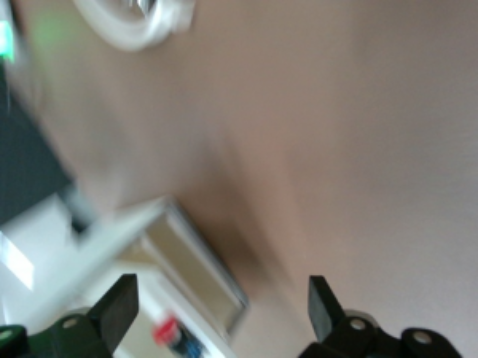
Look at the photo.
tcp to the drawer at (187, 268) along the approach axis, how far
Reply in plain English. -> Estimated 0.37 meters.
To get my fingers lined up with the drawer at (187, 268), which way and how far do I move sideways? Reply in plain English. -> 0.09 meters to the left, approximately.
